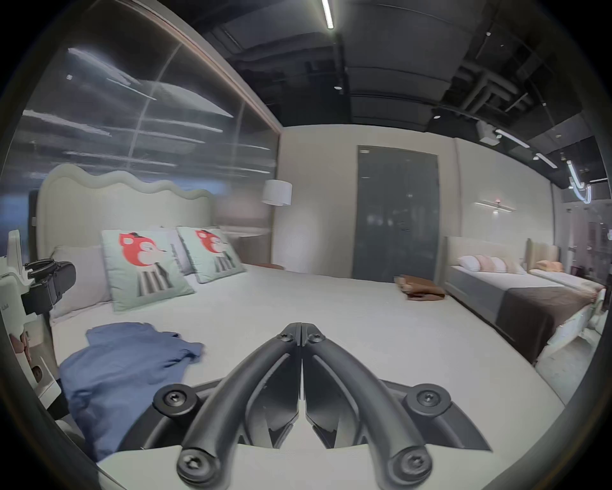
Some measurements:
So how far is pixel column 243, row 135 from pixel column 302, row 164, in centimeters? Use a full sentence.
The estimated distance from pixel column 302, row 164 to pixel column 243, row 135 is 121 cm.
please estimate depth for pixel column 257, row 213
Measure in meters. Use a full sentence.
The depth of pixel column 257, row 213 is 2.57 m.
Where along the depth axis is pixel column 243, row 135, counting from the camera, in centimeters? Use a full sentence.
The range from the camera to pixel column 243, row 135 is 199 cm.
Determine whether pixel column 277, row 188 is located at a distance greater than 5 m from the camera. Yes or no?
No.
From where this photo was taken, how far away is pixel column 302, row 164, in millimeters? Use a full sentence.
The range from the camera to pixel column 302, row 164 is 2949 mm.
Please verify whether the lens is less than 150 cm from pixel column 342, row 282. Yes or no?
Yes.
